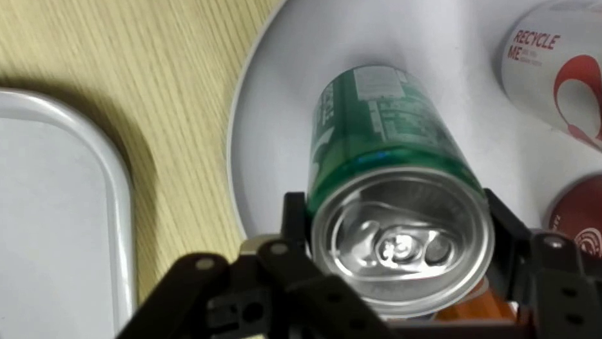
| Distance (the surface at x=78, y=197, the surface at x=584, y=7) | 10.7 inches. |
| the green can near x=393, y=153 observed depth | 5.4 inches. |
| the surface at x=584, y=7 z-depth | 7.3 inches. |
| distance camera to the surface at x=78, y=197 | 10.9 inches. |
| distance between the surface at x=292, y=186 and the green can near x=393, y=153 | 5.2 inches. |
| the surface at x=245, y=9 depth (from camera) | 9.3 inches. |
